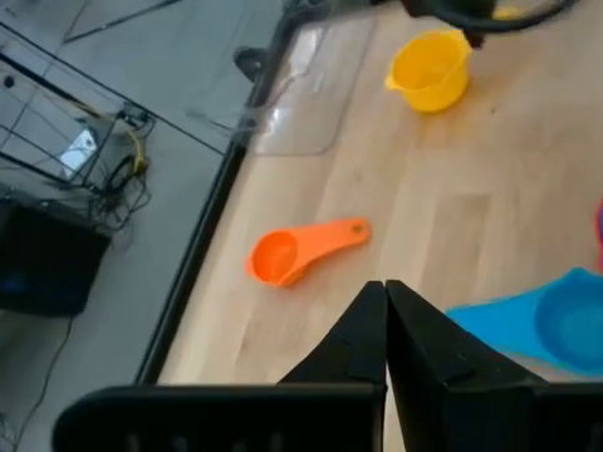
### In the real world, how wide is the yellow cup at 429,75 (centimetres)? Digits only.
7.8

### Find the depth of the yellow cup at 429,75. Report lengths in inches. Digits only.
17.0

